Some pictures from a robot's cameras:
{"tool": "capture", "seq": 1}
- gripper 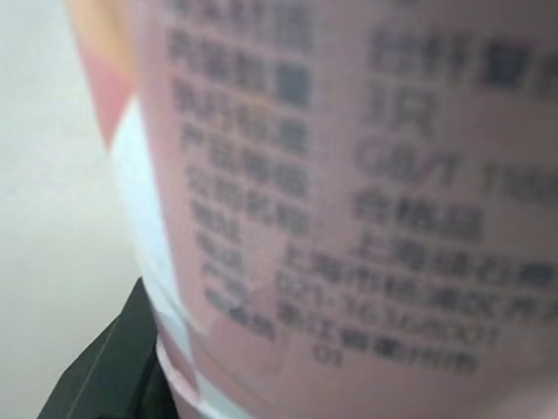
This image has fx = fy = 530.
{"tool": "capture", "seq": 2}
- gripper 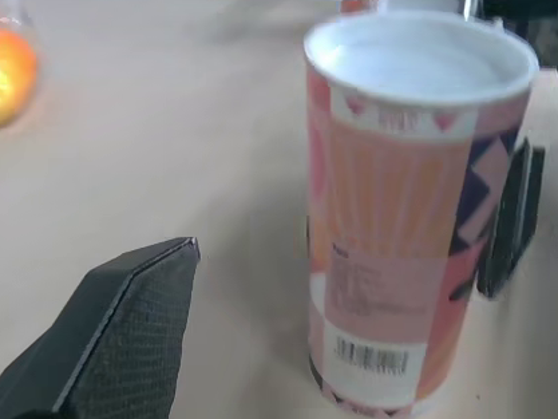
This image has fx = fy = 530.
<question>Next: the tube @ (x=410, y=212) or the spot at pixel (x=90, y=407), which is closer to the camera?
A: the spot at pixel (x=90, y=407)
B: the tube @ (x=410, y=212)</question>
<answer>A</answer>
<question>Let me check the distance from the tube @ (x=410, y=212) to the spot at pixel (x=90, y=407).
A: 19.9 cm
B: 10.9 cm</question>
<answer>B</answer>
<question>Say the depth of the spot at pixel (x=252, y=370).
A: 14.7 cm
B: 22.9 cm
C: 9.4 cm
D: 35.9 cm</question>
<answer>B</answer>
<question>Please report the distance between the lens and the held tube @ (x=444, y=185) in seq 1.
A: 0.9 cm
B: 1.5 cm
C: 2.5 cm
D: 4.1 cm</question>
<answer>D</answer>
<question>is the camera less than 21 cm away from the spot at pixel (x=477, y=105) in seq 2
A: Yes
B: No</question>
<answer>A</answer>
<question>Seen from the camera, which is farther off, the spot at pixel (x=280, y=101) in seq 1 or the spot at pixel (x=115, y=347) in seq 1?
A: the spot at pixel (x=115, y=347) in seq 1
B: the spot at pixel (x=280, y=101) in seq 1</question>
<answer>A</answer>
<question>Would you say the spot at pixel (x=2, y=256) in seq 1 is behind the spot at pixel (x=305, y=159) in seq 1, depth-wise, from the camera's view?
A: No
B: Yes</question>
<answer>B</answer>
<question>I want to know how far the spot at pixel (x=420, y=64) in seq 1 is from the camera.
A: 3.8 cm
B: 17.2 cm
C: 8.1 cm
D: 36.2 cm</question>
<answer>A</answer>
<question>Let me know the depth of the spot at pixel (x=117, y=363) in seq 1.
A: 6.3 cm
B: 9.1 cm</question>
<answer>A</answer>
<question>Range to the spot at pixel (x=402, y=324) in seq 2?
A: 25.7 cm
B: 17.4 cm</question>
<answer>B</answer>
